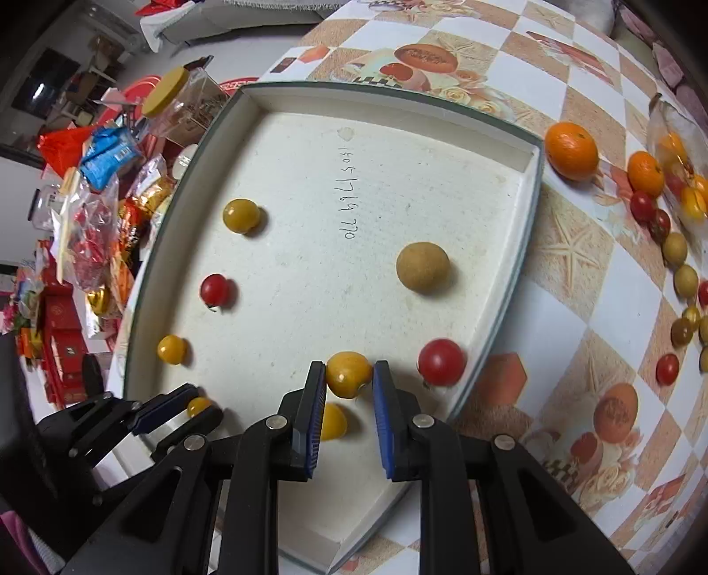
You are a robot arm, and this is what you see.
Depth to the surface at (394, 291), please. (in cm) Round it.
Its depth is about 14 centimeters.
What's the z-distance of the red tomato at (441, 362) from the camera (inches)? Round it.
Around 5 inches.
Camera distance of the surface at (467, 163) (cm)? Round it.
Depth: 13 centimeters.
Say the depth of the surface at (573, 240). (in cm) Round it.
That's 12 centimeters.
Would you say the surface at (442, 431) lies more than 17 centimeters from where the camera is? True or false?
false
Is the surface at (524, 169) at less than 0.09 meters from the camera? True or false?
false
